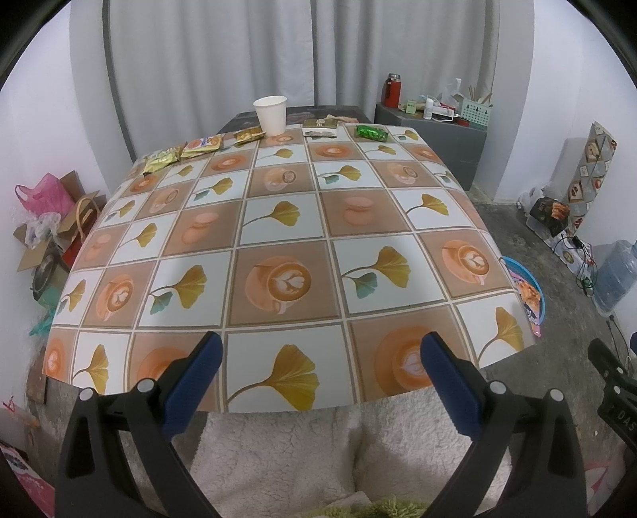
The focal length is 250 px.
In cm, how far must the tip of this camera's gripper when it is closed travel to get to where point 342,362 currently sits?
6.0

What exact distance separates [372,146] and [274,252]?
1.084 feet

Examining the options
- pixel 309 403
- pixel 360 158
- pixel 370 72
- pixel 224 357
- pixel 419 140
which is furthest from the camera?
pixel 370 72

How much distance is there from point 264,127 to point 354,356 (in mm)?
508

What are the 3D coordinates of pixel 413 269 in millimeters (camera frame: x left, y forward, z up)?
(-93, 232, 0)

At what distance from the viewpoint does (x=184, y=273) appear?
234mm

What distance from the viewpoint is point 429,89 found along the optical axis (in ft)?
3.334

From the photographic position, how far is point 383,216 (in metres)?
0.286

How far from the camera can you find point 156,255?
0.836 ft

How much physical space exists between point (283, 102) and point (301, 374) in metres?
0.505

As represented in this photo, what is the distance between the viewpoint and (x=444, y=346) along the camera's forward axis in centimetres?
8.9

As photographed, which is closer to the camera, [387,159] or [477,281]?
[477,281]

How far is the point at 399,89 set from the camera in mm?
951

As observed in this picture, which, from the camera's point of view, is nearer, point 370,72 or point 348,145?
point 348,145

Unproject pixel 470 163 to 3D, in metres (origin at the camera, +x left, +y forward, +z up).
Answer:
(-0.822, 1.061, 0.576)

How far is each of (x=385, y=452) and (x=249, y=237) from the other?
27.2 centimetres

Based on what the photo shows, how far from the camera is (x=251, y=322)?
0.199 m

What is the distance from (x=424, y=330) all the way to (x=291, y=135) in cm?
48.3

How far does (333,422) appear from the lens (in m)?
0.190

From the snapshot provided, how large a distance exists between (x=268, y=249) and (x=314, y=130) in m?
0.347

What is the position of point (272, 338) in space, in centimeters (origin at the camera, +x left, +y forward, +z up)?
(3.7, 19.0, -5.5)

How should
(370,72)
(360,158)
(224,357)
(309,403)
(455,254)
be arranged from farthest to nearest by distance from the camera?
1. (370,72)
2. (360,158)
3. (455,254)
4. (224,357)
5. (309,403)

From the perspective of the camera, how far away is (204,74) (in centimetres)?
78.2

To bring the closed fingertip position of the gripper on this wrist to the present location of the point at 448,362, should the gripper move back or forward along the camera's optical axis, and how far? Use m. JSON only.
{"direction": "back", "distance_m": 0.050}

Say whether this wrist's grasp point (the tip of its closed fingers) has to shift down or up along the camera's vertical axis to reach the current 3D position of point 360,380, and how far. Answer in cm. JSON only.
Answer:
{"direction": "down", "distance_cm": 4.6}

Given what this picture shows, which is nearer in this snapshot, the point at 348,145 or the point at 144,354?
the point at 144,354

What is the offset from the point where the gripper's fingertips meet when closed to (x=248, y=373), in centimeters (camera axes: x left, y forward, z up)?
(5.4, 4.0, -4.4)
